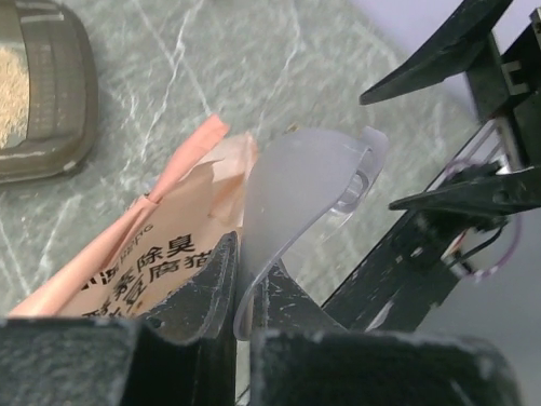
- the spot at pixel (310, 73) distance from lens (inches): 28
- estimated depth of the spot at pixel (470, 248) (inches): 26
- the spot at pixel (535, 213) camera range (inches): 29
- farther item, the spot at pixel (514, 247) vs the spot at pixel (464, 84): spot at pixel (464, 84)
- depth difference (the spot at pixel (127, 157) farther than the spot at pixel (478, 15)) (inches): 13
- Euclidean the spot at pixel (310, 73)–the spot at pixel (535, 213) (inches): 18
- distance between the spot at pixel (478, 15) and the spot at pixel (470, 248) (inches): 20
